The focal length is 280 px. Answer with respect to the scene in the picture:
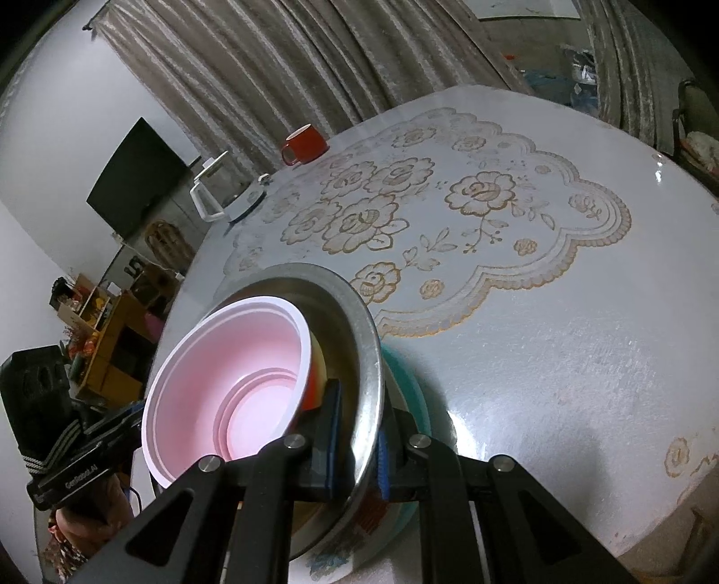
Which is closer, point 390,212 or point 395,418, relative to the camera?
point 395,418

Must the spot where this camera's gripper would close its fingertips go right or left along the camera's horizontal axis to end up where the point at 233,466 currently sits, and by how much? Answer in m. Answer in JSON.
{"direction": "left", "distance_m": 0.037}

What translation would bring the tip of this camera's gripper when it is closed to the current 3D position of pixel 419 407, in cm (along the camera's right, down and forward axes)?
(4.1, 2.3, 3.7)

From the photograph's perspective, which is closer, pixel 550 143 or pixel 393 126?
pixel 550 143

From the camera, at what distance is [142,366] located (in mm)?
2306

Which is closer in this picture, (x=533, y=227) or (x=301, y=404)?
(x=301, y=404)

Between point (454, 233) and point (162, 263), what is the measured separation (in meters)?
2.61

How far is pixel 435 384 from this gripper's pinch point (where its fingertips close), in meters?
0.08

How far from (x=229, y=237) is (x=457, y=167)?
52.9 centimetres

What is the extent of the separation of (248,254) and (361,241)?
25.7 cm

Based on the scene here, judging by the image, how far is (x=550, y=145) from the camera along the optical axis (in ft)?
0.84

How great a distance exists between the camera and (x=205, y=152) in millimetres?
1483

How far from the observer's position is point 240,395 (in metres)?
0.16

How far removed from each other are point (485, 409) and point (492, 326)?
0.202 feet

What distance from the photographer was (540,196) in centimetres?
22.3

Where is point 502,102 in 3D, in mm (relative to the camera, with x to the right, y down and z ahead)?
(318, -451, 393)

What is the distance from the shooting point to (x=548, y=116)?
29.6 cm

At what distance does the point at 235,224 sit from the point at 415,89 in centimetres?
156.9

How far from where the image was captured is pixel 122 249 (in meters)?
1.90

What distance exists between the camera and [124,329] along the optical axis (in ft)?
7.05

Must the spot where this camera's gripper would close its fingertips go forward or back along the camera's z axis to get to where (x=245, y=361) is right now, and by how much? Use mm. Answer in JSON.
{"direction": "forward", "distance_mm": 30}

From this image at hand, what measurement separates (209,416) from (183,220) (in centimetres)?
235.9

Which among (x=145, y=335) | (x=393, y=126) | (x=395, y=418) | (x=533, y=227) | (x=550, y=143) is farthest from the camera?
(x=145, y=335)

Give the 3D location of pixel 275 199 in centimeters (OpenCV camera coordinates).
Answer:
(-18.3, -27.0, 59.7)

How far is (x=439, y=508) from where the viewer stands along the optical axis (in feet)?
0.16

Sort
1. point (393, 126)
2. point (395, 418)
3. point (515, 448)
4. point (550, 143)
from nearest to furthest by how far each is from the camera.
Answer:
point (395, 418) → point (515, 448) → point (550, 143) → point (393, 126)

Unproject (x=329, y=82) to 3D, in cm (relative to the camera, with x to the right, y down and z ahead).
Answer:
(-14.9, -145.2, 128.3)
